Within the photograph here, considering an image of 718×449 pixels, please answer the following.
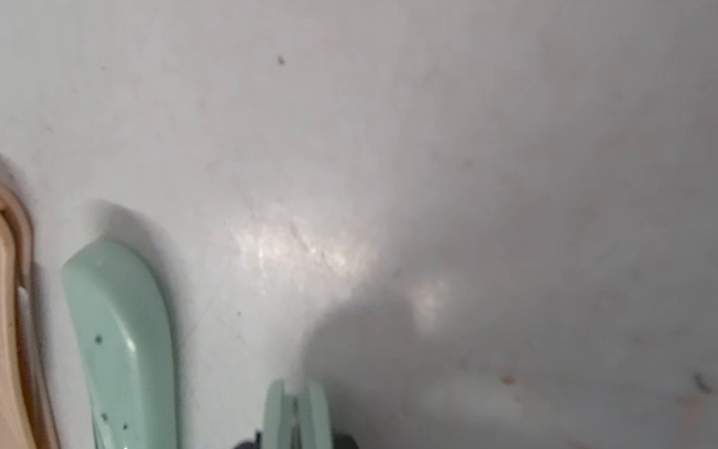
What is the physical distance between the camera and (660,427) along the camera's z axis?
0.251ft

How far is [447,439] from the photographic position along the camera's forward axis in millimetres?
93

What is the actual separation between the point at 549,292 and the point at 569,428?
0.065 feet

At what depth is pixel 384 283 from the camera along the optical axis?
0.084 m

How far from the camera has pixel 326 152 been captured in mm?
77

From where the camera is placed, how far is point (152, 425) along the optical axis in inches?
4.61

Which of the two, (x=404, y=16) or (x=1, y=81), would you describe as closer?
(x=404, y=16)

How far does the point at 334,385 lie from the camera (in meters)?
0.098

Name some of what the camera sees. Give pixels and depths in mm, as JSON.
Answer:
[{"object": "mint knife", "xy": [134, 415], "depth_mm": 115}]

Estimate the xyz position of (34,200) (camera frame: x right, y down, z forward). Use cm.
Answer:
(-7.1, -0.5, 11.3)

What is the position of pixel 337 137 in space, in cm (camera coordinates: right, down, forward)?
(-0.3, -1.1, 7.6)

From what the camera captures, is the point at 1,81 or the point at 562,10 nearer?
the point at 562,10

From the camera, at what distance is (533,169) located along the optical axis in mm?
67

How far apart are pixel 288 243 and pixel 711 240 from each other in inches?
2.12

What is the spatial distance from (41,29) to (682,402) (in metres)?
0.108

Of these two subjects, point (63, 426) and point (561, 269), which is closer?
point (561, 269)

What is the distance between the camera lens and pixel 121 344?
105 mm

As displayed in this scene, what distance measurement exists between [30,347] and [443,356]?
109mm
